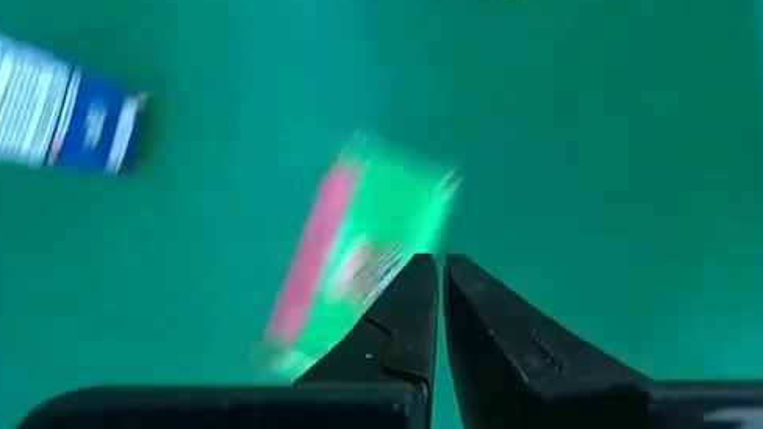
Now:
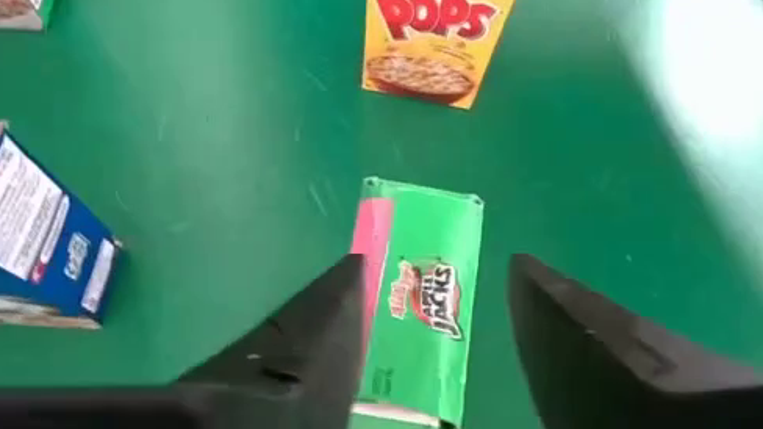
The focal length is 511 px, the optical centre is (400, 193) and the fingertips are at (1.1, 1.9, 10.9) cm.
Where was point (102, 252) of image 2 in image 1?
[124, 114]
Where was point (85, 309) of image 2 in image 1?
[110, 166]
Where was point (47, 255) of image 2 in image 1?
[63, 133]
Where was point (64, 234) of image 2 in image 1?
[79, 108]
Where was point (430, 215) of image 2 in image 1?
[393, 198]
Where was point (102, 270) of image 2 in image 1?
[125, 129]
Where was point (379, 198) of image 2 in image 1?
[346, 170]
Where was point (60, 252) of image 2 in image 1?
[76, 126]
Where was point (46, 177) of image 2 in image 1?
[48, 59]
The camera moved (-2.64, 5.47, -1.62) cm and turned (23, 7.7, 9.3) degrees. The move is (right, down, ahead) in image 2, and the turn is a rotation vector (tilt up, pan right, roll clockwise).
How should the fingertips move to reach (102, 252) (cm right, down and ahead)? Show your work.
Same point in image 1: (124, 114)
Lens distortion: small
Without the rotation = (124, 114) rotated by (-23, -7.7, -9.3) degrees = (21, 383)
Disparity in y = 383 - 252 = 131 px
Pixels from centre = 383 - 193 = 190 px
Depth = (focal length · move down - pixels from centre · move ahead) / disparity = (511 · 5.47 - 190 · (-1.62)) / 131 = (2795.17 - (-307.8)) / 131 = 3102.97 / 131 = 23.7 cm
Right of the camera ≈ -14.0 cm
Down from the camera ≈ 2.8 cm
From the fingertips = (right, down, depth) - fingertips = (-14.0, 2.8, 23.7) - (1.1, 1.9, 10.9) = (-15.1, 0.9, 12.8) cm
If I closed now, would that point be between the fingertips? no
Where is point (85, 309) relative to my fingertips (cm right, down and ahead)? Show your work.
Same point in image 1: (110, 166)
Lens distortion: small
Without the rotation = (110, 166) rotated by (-23, -7.7, -9.3) degrees = (-3, 451)
Disparity in y = 451 - 309 = 142 px
Pixels from centre = 451 - 193 = 258 px
Depth = (focal length · move down - pixels from centre · move ahead) / disparity = (511 · 5.47 - 258 · (-1.62)) / 142 = (2795.17 - (-417.96)) / 142 = 3213.13 / 142 = 22.6 cm
Right of the camera ≈ -14.1 cm
Down from the camera ≈ 5.2 cm
From the fingertips = (right, down, depth) - fingertips = (-14.1, 5.2, 22.6) - (1.1, 1.9, 10.9) = (-15.2, 3.3, 11.7) cm
If I closed now, would that point be between the fingertips? no
